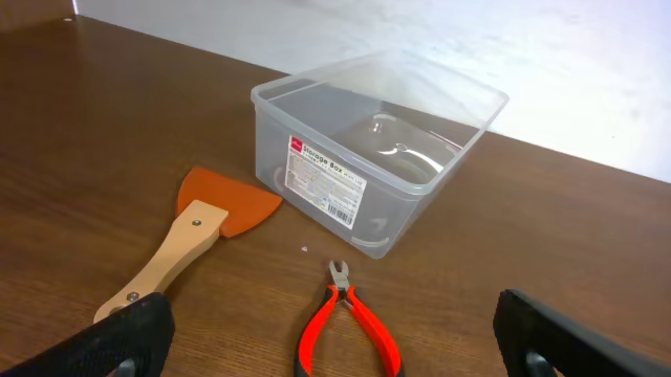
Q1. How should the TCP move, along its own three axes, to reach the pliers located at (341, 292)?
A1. Right 0.4 centimetres, then down 12.4 centimetres, then forward 14.0 centimetres.

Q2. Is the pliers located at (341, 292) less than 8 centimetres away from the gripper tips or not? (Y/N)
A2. N.

